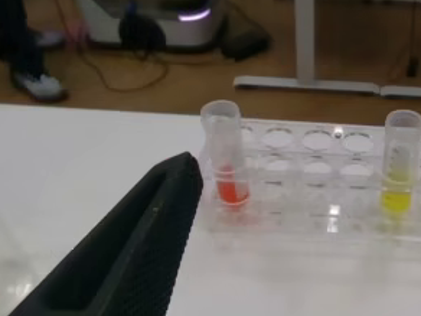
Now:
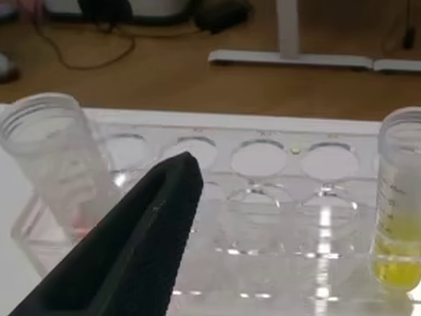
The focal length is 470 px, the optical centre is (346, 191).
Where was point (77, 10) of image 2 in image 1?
[117, 39]
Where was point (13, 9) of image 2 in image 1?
[61, 37]
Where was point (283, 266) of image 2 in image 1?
[329, 197]
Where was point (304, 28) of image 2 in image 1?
[320, 57]
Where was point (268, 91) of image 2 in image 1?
[287, 112]
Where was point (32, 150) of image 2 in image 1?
[214, 126]
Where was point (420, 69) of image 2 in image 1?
out of view
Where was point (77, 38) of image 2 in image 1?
[116, 63]
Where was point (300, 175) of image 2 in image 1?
[339, 148]
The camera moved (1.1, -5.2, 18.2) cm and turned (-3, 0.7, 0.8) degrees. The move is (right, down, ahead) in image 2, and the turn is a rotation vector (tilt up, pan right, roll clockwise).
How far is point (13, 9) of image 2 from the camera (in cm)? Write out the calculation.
In image 1: (61, 37)
Lens distortion: too large to triangulate
Depth ≈ 187.1 cm
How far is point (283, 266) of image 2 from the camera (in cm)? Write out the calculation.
In image 1: (329, 197)
Lens distortion: small
Without the rotation = (329, 197) rotated by (3, -0.7, -0.8) degrees = (323, 173)
Disparity in y = 173 - 266 = -93 px
Pixels from centre = 173 - 191 = -18 px
Depth = (focal length * move down - pixels from centre * move ahead) / disparity = (470 * (-5.2) - (-18) * 18.2) / (-93) = (-2444 - (-327.6)) / (-93) = -2116.4 / (-93) = 22.8 cm
